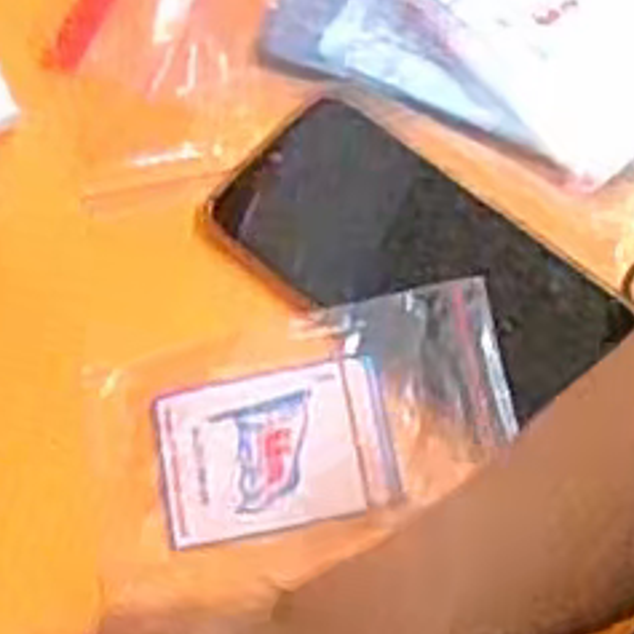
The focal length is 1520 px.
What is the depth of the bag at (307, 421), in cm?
55.3
